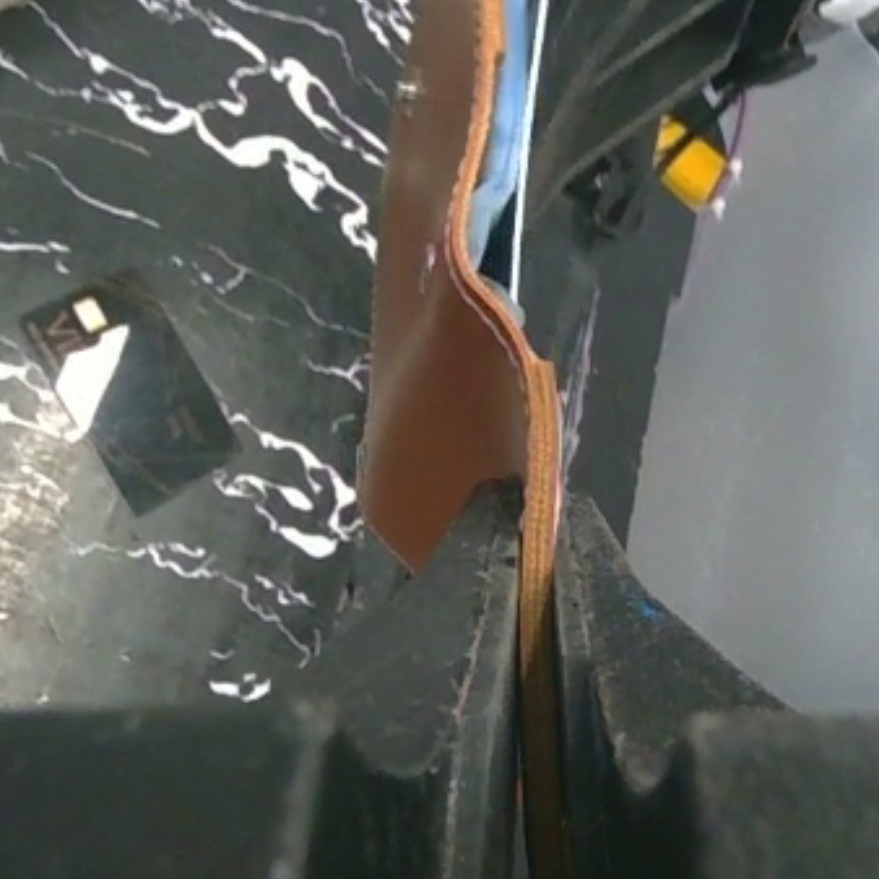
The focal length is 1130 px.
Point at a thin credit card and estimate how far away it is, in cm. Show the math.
Position in the image: (139, 399)
Endpoints: (75, 292), (189, 484)
Size in pixels = √((189 − 75)² + (484 − 292)²) = 223 px
Physical size ≈ 8.4 cm
Distance from the camera = focal length × physical size / size in pixels = 1130 × 8.4 / 223 = 42.6 cm
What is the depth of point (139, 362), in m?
0.429
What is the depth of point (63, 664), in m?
0.387
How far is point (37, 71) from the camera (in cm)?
42.5
